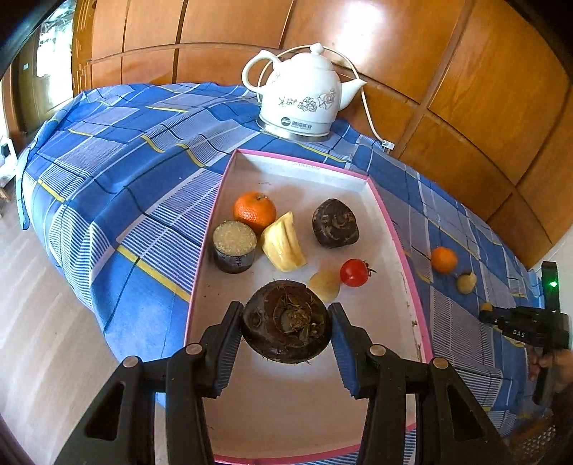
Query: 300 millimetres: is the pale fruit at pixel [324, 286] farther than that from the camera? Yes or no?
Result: No
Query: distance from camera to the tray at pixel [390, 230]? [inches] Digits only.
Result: 8.9
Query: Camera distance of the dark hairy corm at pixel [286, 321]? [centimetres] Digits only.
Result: 9.9
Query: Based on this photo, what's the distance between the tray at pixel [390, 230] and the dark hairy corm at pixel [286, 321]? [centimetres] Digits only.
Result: 18.1
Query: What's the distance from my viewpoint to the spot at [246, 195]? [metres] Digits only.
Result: 0.191
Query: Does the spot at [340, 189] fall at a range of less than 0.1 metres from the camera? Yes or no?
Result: No
